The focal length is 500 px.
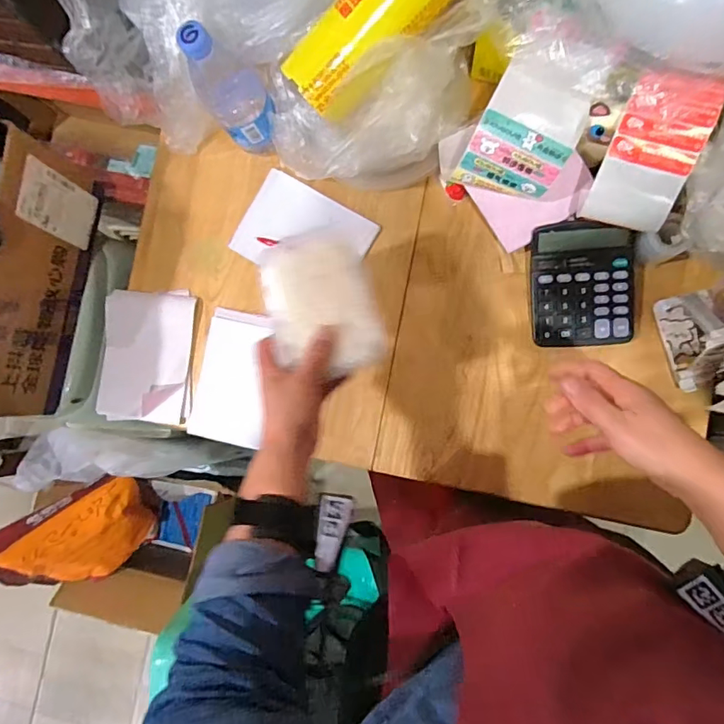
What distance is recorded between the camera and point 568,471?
603 mm

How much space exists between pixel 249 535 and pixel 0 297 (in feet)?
1.415

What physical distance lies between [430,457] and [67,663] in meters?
1.475

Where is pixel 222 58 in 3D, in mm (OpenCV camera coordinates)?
(-159, -347, 574)

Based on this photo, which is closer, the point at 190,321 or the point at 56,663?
the point at 190,321

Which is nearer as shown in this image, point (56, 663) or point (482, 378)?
point (482, 378)

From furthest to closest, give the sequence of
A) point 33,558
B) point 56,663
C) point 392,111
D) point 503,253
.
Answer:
point 56,663, point 33,558, point 503,253, point 392,111

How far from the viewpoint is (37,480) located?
1.063 meters

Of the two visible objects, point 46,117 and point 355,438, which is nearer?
point 355,438

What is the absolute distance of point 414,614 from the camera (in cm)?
39.4

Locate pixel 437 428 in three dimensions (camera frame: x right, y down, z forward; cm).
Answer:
(9.6, 8.4, 62.8)

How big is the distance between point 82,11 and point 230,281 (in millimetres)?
326

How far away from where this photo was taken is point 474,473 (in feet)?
2.017

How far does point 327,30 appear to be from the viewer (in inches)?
20.86

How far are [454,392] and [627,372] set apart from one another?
0.689 ft

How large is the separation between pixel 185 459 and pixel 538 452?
673 mm

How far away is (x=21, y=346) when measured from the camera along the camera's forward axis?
2.055 feet

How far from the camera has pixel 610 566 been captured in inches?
14.19

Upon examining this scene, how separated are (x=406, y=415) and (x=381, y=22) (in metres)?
0.436

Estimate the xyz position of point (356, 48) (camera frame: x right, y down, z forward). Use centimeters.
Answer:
(-0.6, -32.7, 52.0)

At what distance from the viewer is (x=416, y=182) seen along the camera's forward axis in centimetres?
64.5

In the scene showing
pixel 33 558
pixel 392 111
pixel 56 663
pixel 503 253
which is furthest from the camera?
pixel 56 663

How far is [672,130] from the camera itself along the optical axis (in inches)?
18.94
